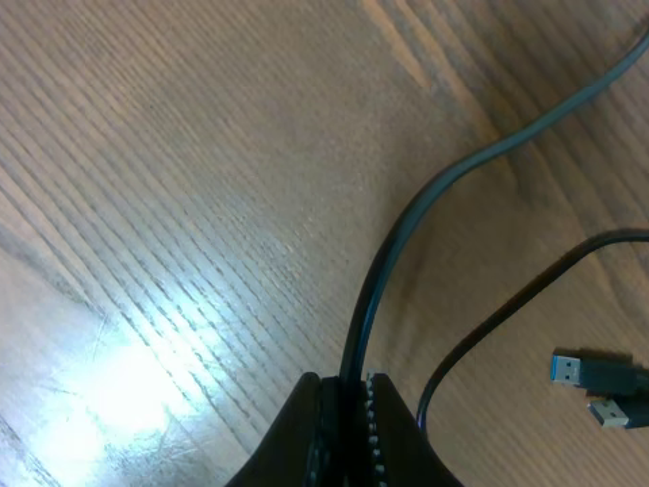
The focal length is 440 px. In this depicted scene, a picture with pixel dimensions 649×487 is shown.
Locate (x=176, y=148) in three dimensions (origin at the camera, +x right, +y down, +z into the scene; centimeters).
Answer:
(-6.7, -4.3, 20.3)

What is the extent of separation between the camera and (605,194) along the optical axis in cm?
20.3

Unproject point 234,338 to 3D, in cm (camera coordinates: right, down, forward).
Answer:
(-4.1, 4.4, 20.6)

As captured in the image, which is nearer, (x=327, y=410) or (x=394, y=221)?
(x=327, y=410)

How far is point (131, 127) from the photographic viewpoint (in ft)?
0.67

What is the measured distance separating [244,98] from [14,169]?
108mm

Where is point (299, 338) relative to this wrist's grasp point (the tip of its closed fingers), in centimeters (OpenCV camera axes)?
(-1.6, 1.0, 11.1)

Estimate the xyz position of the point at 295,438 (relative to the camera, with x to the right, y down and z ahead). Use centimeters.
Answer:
(-0.4, 2.9, 6.6)

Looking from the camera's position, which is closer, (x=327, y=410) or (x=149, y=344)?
(x=327, y=410)

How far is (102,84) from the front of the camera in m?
0.20

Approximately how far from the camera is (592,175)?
20.3 centimetres

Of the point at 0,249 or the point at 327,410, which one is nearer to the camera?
the point at 327,410

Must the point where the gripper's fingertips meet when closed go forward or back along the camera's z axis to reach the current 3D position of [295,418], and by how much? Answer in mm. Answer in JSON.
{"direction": "back", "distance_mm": 23}

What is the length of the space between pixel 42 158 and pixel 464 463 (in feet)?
0.79

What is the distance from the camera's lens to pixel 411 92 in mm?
202

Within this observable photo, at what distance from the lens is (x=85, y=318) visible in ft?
0.68

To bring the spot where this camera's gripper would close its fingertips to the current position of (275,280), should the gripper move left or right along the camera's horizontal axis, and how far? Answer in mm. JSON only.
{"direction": "left", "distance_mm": 27}

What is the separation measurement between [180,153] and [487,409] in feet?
0.61

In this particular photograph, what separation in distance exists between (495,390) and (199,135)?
7.21 inches

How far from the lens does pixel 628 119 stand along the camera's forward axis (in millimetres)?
203

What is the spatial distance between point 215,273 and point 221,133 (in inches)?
2.53

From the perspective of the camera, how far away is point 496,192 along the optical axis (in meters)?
0.20

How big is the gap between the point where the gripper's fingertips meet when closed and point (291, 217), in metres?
0.12

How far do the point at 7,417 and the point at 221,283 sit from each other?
0.12 m

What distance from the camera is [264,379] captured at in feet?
0.68
